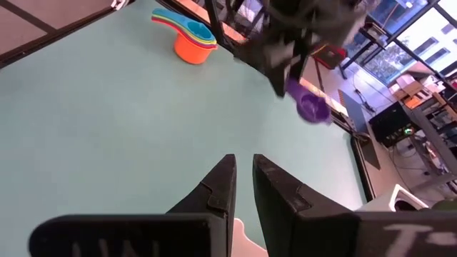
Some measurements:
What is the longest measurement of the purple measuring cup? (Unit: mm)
74 mm.
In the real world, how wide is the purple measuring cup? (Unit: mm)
40 mm.
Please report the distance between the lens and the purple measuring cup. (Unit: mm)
346 mm.
